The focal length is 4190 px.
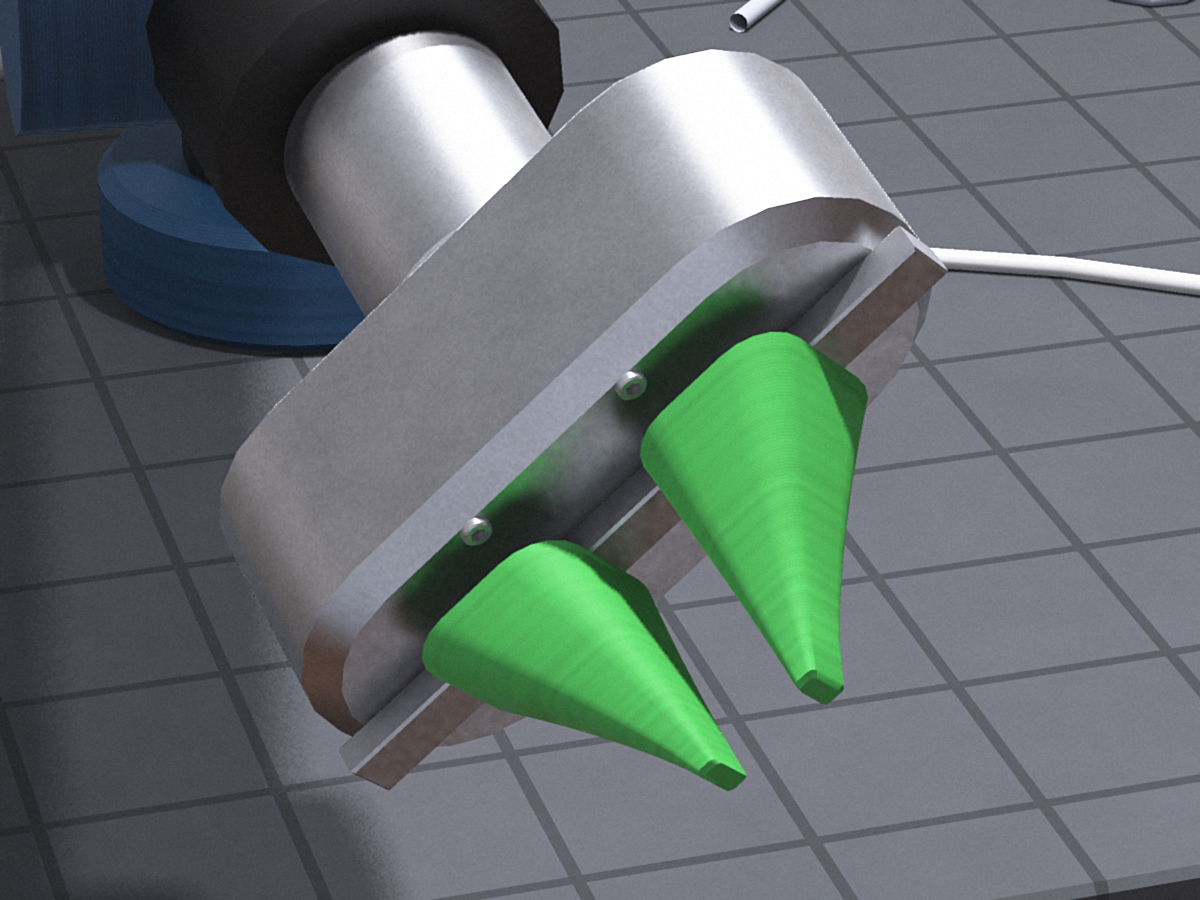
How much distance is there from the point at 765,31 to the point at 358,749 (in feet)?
2.195

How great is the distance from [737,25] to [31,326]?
29.2 cm

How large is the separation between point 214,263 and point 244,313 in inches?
0.61

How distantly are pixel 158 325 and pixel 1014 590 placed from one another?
26.0 centimetres

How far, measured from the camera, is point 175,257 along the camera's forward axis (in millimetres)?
1101

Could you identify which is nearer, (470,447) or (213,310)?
(470,447)

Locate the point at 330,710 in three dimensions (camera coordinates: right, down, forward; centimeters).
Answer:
(-4.3, 4.2, 67.4)

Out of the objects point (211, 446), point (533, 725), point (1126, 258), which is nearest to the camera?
point (533, 725)

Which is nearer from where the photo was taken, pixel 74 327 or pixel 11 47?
pixel 11 47

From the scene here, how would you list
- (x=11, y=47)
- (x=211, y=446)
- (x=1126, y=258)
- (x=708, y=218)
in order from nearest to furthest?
(x=708, y=218), (x=11, y=47), (x=211, y=446), (x=1126, y=258)

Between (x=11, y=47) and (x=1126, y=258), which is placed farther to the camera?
(x=1126, y=258)

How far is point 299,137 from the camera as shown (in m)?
0.712

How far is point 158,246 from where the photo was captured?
1.104m

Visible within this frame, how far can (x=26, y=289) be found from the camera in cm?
114.2

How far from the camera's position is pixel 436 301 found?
66.7 cm

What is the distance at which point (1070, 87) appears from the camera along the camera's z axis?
1272mm

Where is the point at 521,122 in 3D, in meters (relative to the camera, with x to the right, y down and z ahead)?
(-0.013, -0.055, 0.702)

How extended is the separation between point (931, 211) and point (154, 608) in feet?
0.996

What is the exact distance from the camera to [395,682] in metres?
0.672

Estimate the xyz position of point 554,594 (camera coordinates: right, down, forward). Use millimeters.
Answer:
(-7, 22, 649)

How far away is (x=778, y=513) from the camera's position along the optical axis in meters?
0.636

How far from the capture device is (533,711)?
66.1 cm

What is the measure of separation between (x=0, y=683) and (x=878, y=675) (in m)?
0.200
